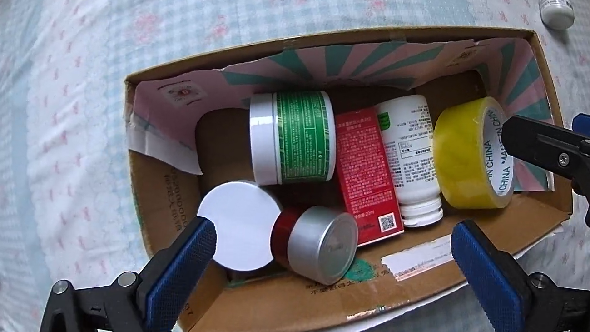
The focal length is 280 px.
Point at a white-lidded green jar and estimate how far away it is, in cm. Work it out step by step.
Location: (290, 126)
Endpoints: (289, 92), (295, 182)
Apparent size = sqrt((295 - 289)^2 + (182 - 92)^2) = 90 px
True size ≈ 6.2 cm
Distance from the camera = focal length * true size / apparent size = 280 * 6.2 / 90 = 19.3 cm
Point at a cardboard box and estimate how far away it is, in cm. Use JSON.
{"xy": [280, 304], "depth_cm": 16.5}
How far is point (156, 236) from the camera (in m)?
0.140
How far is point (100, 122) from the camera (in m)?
0.220
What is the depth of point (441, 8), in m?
0.279
